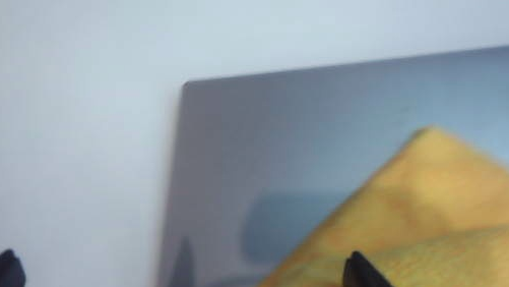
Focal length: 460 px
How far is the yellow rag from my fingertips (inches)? 4.8 in
